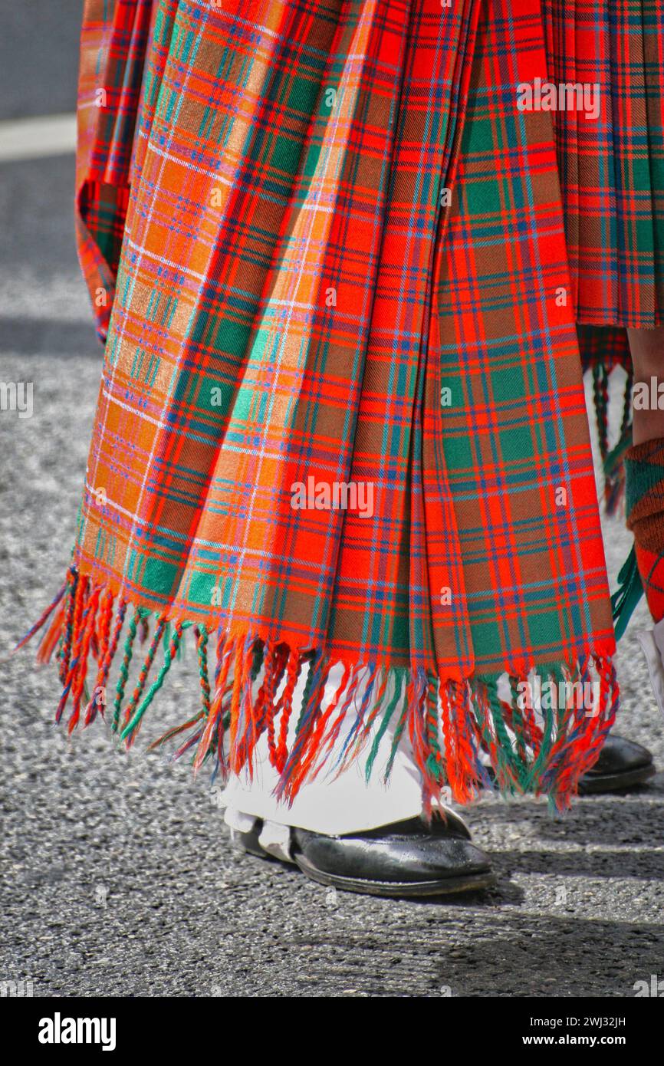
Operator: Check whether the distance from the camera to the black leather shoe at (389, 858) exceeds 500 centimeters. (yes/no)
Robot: no
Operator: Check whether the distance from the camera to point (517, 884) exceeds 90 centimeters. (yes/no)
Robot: yes
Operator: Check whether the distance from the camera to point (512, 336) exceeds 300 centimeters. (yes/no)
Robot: no
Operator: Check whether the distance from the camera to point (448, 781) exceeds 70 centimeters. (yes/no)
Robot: yes
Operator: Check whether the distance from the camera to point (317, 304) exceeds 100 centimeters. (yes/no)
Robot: yes
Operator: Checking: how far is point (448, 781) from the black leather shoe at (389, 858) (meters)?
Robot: The distance is about 0.265 meters.
